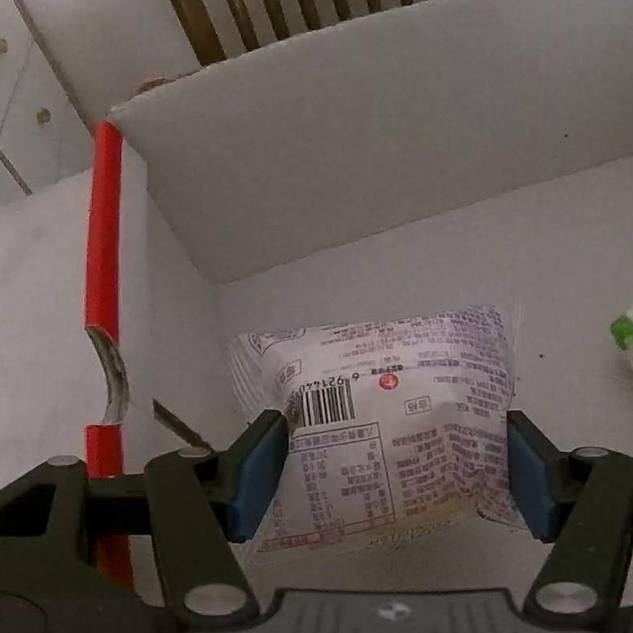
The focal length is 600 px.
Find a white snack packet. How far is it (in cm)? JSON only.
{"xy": [396, 409], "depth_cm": 13.4}
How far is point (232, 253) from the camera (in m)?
0.258
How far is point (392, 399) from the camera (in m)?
0.136
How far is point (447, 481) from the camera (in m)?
0.132
